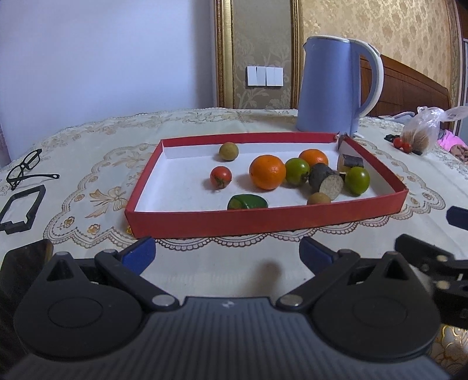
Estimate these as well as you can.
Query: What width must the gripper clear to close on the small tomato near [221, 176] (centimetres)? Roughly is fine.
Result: 3
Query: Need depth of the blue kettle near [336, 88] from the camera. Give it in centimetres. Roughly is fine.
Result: 38
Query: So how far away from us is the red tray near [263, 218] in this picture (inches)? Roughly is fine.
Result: 8
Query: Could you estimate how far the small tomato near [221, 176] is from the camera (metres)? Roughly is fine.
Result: 0.26
